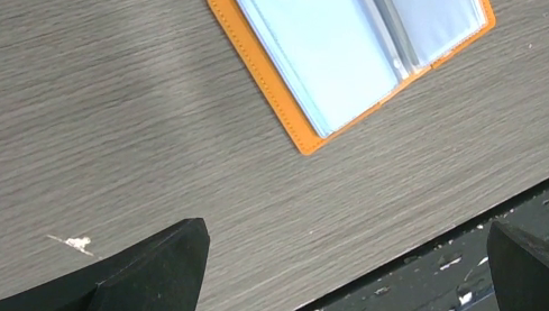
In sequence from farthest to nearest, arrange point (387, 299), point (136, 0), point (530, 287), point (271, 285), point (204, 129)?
point (387, 299), point (271, 285), point (204, 129), point (136, 0), point (530, 287)

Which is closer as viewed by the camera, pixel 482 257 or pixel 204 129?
pixel 204 129

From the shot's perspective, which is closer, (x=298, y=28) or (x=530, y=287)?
(x=530, y=287)

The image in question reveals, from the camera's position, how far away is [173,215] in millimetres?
281

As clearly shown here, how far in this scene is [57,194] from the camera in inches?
10.35

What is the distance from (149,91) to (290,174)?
0.297ft

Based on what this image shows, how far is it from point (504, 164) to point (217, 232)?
0.213 m

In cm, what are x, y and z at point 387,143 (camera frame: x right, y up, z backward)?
(7.4, 0.8, -30.8)

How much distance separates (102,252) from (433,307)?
0.760 ft

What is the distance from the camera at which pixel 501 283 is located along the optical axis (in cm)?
12.7

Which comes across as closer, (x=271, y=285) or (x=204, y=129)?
(x=204, y=129)

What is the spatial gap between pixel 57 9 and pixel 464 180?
0.867 feet

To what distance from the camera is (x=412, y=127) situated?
31.1 centimetres

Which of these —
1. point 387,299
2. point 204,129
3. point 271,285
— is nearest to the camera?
point 204,129

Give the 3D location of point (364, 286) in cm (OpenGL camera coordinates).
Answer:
(6.2, -9.1, -32.7)

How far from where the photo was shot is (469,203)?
0.338 meters

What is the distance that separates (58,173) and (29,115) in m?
0.031

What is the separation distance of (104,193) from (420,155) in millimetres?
192

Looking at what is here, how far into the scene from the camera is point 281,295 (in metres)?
0.311

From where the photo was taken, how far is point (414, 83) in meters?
0.305

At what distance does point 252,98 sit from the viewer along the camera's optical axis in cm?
27.9

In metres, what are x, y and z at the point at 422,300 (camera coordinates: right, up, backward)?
(0.110, -0.108, -0.345)

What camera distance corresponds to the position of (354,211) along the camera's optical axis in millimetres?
312
